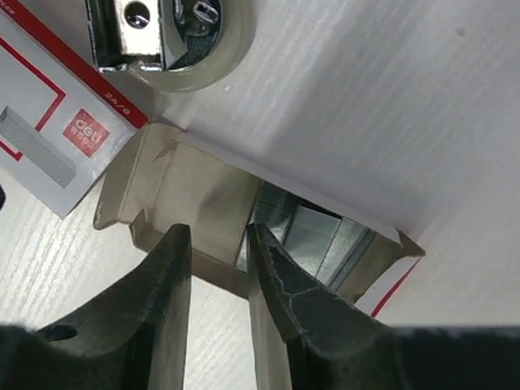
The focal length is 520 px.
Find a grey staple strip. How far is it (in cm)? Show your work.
Location: (17, 131)
Edge pixels: (0, 117), (72, 179)
Apparent span = √((72 − 0)² + (179 − 117)²) = 95 px
Real span ≈ 2.6 cm
Depth = focal length × real span / apparent span = 520 × 2.6 / 95 = 14.2 cm
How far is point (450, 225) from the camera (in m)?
0.142
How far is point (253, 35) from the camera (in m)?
0.130
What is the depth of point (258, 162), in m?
0.146
